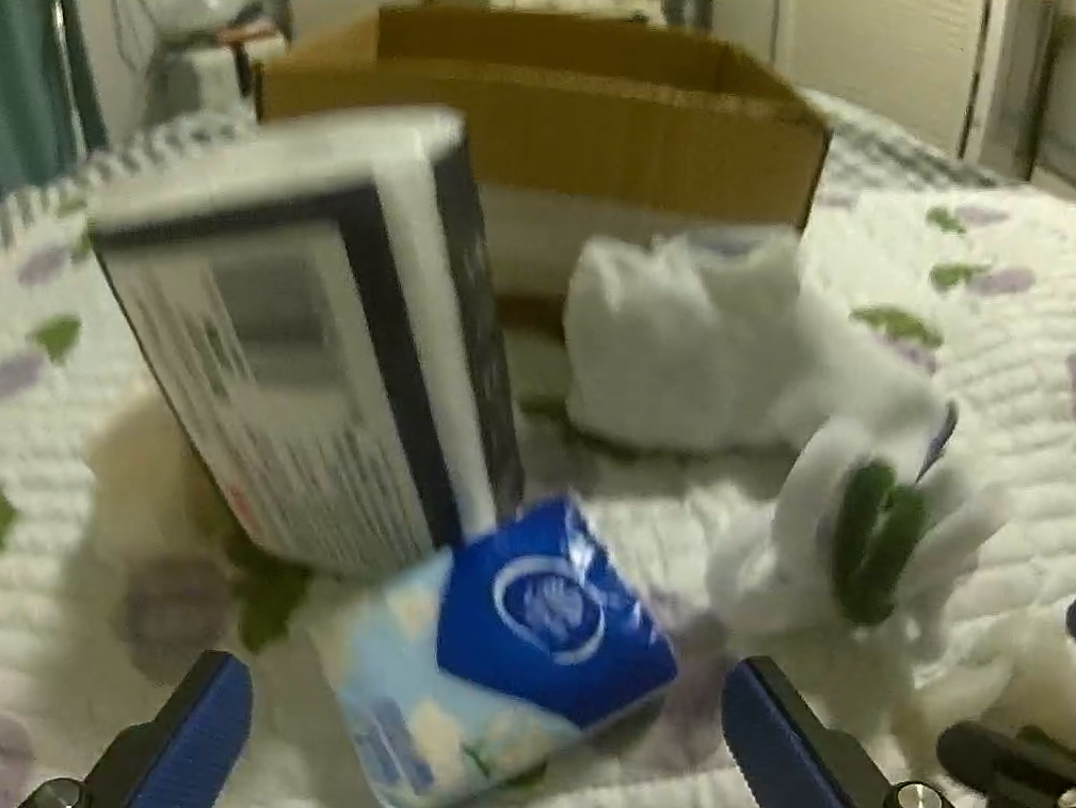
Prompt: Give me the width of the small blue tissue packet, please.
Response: 6.9 centimeters

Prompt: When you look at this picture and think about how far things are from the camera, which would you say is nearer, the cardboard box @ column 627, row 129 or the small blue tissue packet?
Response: the small blue tissue packet

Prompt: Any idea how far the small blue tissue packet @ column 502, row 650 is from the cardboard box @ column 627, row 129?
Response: 17.1 centimeters

